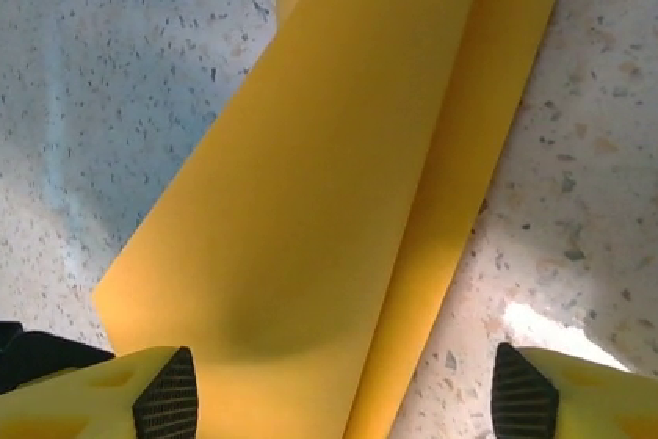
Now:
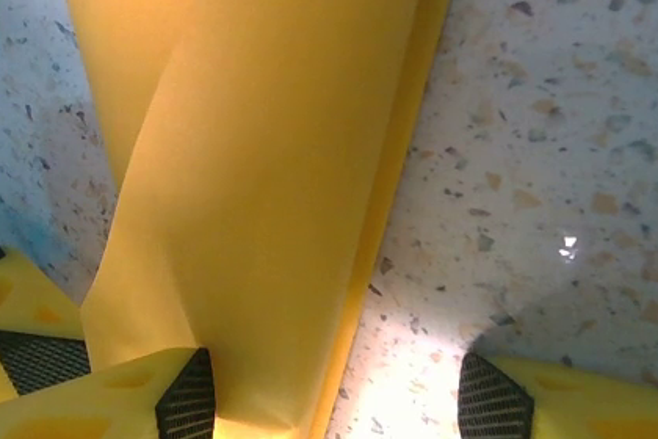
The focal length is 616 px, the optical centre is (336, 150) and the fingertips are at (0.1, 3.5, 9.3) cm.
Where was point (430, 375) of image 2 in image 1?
[505, 309]
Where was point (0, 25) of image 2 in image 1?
[209, 4]
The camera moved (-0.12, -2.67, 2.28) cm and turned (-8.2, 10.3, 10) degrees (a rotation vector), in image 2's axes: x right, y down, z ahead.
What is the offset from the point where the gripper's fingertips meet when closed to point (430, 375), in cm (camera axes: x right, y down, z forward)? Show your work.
Match in image 1: (505, 309)
Lens distortion: small
Without the rotation = (505, 309) rotated by (8.2, -10.3, -10) degrees = (404, 194)
Parallax in y = 194 − 375 = -181 px
Pixels from centre = 194 − 150 = 44 px
Depth = (focal length × move down − pixels from centre × move ahead) / parallax = (616 × (-2.67) − 44 × 2.28) / (-181) = (-1644.72 − 100.32) / (-181) = -1745.04 / (-181) = 9.6 cm
Right of the camera = (x − centre x) × depth / focal length = (430 − 336) × 9.6 / 616 = 1.5 cm
Down from the camera = (y − centre y) × depth / focal length = (375 − 150) × 9.6 / 616 = 3.5 cm
Offset = (right, down, depth) − fingertips = (1.5, 3.5, 9.6) − (0.1, 3.5, 9.3) = (1.4, 0.0, 0.3) cm
If I closed now, would that point be between the fingertips? yes
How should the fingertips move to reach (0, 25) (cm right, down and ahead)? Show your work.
Match in image 1: (209, 4)
Lens distortion: small
Without the rotation = (209, 4) rotated by (8.2, -10.3, -10) degrees = (44, -67)
Parallax in y = -67 − 25 = -92 px
Pixels from centre = -67 − 150 = -217 px
Depth = (focal length × move down − pixels from centre × move ahead) / parallax = (616 × (-2.67) − (-217) × 2.28) / (-92) = (-1644.72 − (-494.76)) / (-92) = -1149.96 / (-92) = 12.5 cm
Right of the camera = (x − centre x) × depth / focal length = (0 − 336) × 12.5 / 616 = -6.8 cm
Down from the camera = (y − centre y) × depth / focal length = (25 − 150) × 12.5 / 616 = -2.5 cm
Offset = (right, down, depth) − fingertips = (-6.8, -2.5, 12.5) − (0.1, 3.5, 9.3) = (-6.9, -6.0, 3.2) cm
If I closed now, would that point be between the fingertips? no
